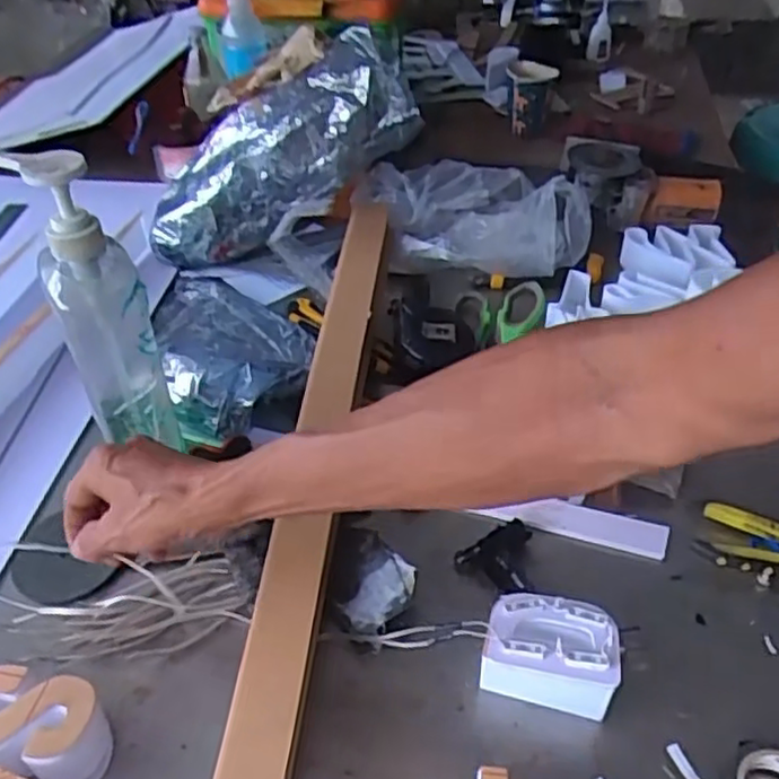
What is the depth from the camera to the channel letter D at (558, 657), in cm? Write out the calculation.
Edges: (485, 638), (621, 675)
True size across the line of sight ≈ 9.4 cm
Size in pixels = √((621 - 485)² + (675 - 638)²) = 141 px
Focal length ≈ 770 px
Depth = focal length × true size / size in pixels = 770 × 9.4 / 141 = 51.3 cm
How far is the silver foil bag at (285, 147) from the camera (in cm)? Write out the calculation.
Edges: (151, 246), (402, 68)
True size across the line of sight ≈ 35.5 cm
Size in pixels = √((402 - 151)² + (246 - 68)²) = 308 px
Depth = focal length × true size / size in pixels = 770 × 35.5 / 308 = 88.8 cm
